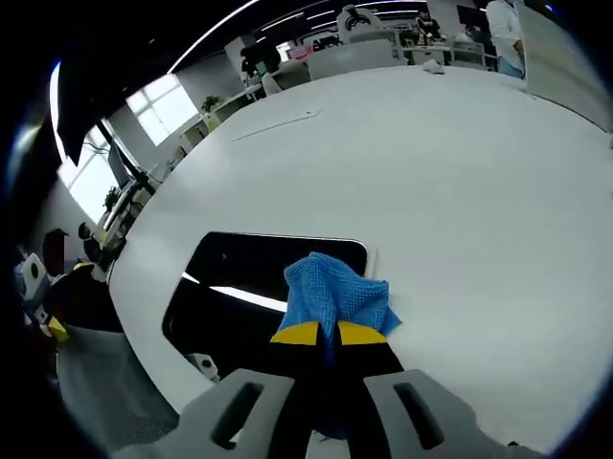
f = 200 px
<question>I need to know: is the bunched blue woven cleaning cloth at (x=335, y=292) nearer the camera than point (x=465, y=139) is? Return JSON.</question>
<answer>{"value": true}</answer>
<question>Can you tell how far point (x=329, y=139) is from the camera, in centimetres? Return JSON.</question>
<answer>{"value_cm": 30.6}</answer>
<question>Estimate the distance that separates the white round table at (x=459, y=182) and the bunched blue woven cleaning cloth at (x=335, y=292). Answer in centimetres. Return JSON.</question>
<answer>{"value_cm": 17.2}</answer>
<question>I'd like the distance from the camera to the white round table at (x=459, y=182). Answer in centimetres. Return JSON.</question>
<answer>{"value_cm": 16.9}</answer>
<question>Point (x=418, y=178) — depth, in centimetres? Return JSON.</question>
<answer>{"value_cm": 19.1}</answer>
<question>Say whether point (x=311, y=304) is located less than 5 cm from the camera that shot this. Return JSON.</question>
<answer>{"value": false}</answer>
